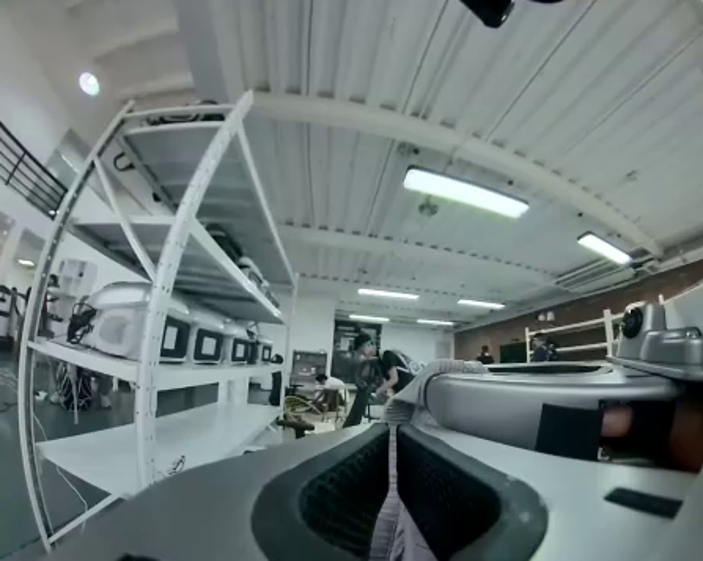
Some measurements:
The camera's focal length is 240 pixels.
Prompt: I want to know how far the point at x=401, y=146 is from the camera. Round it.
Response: 77 in

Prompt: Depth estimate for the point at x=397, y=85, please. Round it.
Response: 57 in

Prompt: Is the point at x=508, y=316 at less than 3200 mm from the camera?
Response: Nope

